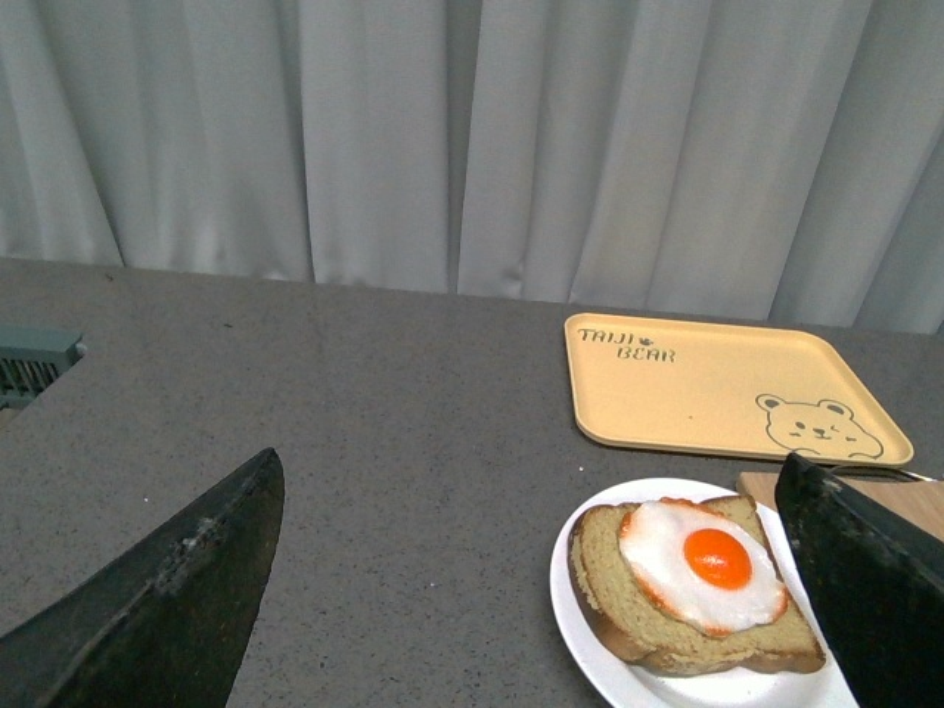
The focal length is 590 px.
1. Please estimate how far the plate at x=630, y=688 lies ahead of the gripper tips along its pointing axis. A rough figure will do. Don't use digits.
Four inches
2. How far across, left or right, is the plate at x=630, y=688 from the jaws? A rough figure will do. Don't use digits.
Right three inches
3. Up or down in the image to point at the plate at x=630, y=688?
Down
